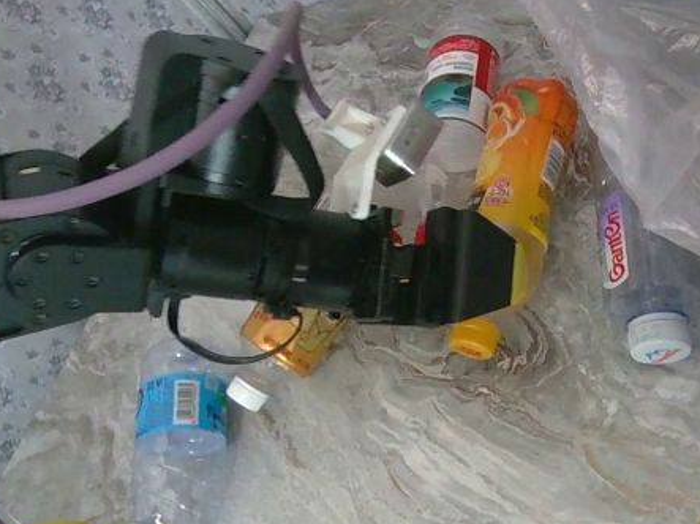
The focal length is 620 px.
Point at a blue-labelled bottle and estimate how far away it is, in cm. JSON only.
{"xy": [182, 455], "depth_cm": 47.6}
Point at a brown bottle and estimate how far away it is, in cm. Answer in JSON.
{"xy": [301, 340], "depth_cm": 46.4}
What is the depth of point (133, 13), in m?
0.79
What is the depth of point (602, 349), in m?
0.38
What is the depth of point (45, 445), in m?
0.67
